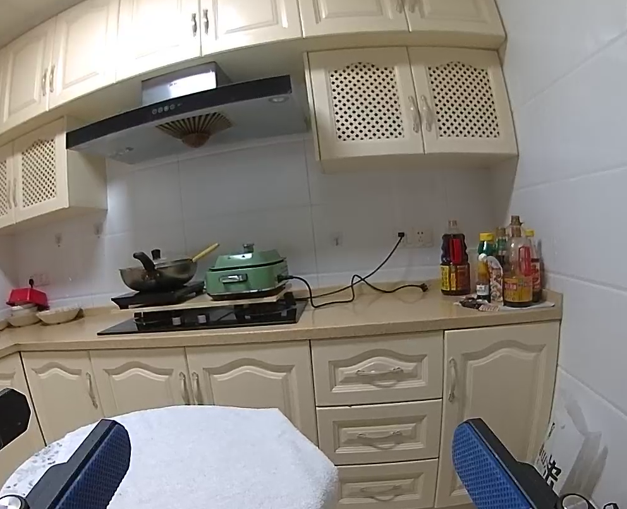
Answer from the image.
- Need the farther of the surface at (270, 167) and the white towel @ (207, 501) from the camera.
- The surface at (270, 167).
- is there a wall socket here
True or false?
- True.
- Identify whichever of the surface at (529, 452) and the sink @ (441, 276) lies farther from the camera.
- I don't see a sink.
